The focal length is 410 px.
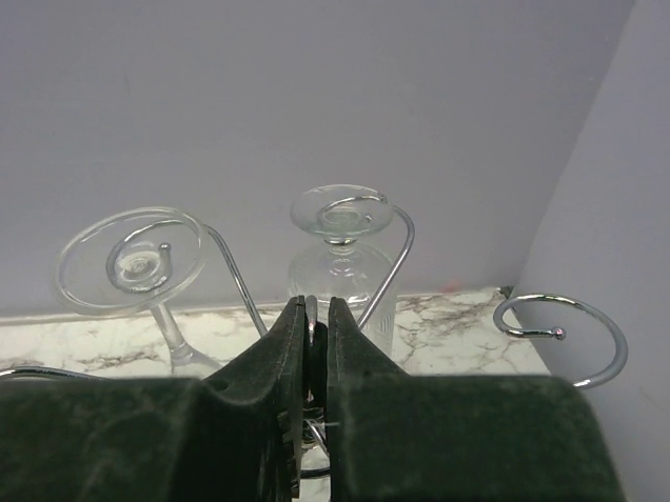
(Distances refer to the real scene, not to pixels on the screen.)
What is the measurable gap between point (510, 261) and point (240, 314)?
1.418ft

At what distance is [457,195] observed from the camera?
1.859 ft

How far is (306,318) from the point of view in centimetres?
13.2

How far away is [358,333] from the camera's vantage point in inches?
4.29

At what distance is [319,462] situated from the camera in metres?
0.449

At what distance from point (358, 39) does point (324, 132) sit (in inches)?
4.17

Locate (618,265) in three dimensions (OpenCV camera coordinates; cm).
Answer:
(33.5, 1.8, 47.9)

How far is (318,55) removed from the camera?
17.05 inches

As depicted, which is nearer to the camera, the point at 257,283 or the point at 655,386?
the point at 655,386

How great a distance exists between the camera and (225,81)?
439 mm

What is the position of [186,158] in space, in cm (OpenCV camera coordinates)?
(-17.4, -10.9, 48.6)

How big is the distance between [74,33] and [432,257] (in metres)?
0.513

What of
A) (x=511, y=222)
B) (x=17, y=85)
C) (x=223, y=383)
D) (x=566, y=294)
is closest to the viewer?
(x=223, y=383)

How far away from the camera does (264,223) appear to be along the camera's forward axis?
555 millimetres

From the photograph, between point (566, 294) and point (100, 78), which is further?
point (566, 294)

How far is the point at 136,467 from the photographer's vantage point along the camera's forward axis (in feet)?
0.110

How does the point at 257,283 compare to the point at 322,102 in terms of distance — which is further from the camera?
the point at 257,283

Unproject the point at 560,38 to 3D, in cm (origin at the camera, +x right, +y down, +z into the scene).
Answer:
(25.0, -23.5, 45.1)

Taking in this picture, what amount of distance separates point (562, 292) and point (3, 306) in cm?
79.6

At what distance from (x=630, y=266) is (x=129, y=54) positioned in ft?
1.922

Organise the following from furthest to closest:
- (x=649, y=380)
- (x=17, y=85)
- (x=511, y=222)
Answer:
(x=511, y=222) > (x=649, y=380) > (x=17, y=85)

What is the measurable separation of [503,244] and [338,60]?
37.6cm

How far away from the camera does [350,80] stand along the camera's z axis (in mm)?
453
